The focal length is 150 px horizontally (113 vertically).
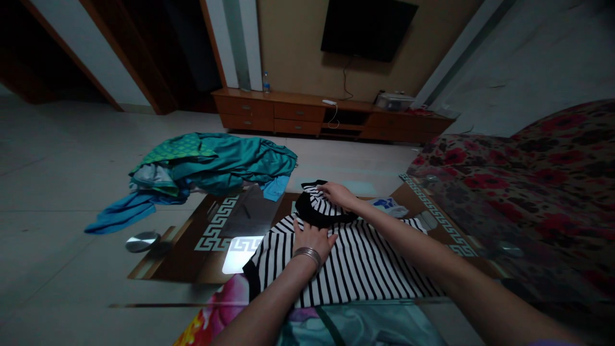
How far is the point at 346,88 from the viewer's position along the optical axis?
66.50 inches

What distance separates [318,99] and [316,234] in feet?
5.99

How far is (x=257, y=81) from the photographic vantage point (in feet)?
5.02

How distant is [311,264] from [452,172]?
1.09 metres

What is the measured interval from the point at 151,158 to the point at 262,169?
0.858 ft

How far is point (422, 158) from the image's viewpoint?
1.16 meters

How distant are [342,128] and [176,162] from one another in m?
1.67

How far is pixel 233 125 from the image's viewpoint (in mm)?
1614

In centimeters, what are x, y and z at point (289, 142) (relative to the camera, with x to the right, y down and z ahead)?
(-22.5, -50.8, 163.0)

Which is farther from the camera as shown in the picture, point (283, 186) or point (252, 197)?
point (252, 197)

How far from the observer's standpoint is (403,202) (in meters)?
0.81

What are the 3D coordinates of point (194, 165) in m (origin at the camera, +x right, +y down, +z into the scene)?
(-0.285, -0.040, 0.370)

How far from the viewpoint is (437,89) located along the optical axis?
1.72 meters

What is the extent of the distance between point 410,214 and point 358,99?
1834mm

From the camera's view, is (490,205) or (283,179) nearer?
(283,179)

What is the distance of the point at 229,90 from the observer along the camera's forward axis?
153.1 centimetres

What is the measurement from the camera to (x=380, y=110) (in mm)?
1651

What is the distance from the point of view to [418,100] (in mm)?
1865

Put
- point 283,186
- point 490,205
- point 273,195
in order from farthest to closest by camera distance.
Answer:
1. point 490,205
2. point 283,186
3. point 273,195

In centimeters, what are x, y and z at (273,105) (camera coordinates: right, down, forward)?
(-34.3, -90.8, 142.0)

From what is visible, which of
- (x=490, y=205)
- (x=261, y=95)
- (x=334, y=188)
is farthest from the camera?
(x=261, y=95)

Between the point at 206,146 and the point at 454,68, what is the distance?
255.4 cm

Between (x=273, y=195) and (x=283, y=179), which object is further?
(x=283, y=179)
